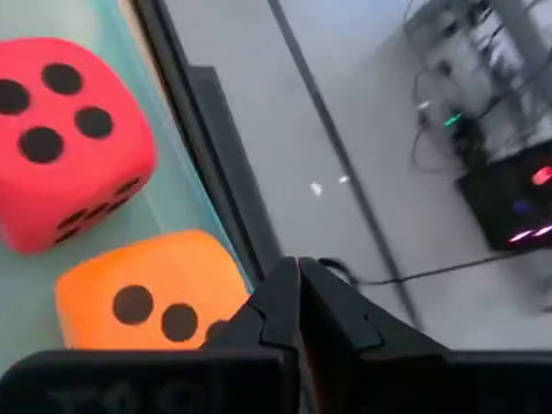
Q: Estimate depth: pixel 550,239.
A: 194.9 cm
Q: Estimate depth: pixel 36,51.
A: 16.4 cm
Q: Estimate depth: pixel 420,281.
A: 168.8 cm
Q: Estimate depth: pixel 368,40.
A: 209.2 cm
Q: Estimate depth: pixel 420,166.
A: 197.2 cm
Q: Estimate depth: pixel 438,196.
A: 197.8 cm
